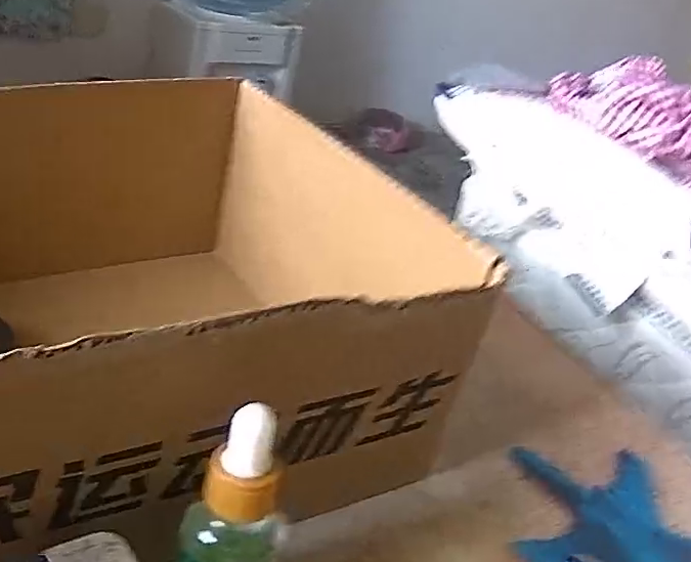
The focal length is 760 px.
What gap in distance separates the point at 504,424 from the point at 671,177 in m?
0.309

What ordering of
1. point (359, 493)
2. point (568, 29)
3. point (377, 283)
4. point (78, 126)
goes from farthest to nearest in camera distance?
point (568, 29) → point (78, 126) → point (377, 283) → point (359, 493)

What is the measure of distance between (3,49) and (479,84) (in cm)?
128.4

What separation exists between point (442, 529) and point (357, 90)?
1972mm

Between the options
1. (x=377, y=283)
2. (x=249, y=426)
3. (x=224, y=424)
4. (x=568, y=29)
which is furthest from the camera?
(x=568, y=29)

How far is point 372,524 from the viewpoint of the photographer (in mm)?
308

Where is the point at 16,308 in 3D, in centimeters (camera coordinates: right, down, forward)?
(-17.5, 1.1, 38.3)

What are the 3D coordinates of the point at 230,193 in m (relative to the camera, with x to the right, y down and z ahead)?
(-0.068, -0.053, 0.452)

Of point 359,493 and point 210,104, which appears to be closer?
point 359,493

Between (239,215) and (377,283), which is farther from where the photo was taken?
(239,215)

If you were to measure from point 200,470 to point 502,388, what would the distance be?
0.733 ft

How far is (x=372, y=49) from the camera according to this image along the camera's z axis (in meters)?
2.121

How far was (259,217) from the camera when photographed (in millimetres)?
428

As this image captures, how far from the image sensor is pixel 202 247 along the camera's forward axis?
0.468 metres

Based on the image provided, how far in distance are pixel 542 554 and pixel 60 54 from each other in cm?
170.5

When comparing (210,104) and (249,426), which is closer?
(249,426)

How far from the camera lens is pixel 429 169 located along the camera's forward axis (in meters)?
2.099

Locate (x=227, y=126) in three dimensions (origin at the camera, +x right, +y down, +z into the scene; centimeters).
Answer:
(-6.7, -9.1, 43.5)

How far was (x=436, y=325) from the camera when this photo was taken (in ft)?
0.885

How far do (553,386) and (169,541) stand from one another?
0.846ft

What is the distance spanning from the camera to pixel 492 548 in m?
0.312

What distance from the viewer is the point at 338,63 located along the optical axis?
209.0 cm

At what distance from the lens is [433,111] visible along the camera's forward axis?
7.679 feet
